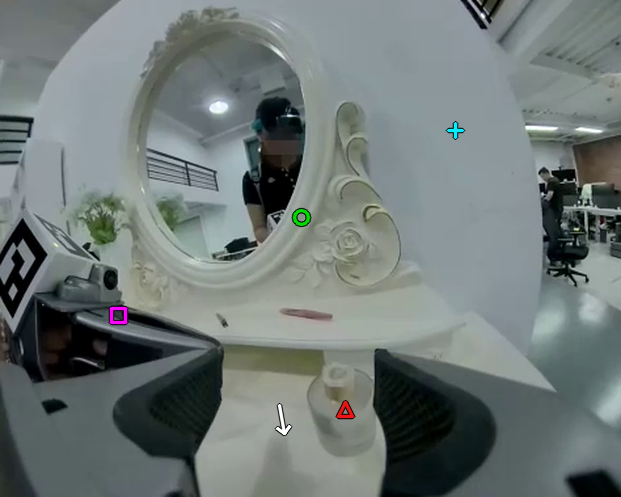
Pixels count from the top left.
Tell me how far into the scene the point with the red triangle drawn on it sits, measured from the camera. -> about 144 millimeters
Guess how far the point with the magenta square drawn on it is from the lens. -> about 108 millimeters
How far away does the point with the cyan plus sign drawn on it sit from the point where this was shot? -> about 294 millimeters
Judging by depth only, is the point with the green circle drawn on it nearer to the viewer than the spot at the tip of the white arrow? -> no
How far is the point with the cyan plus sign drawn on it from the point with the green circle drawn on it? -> about 329 millimeters
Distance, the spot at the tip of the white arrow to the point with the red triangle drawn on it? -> about 109 millimeters
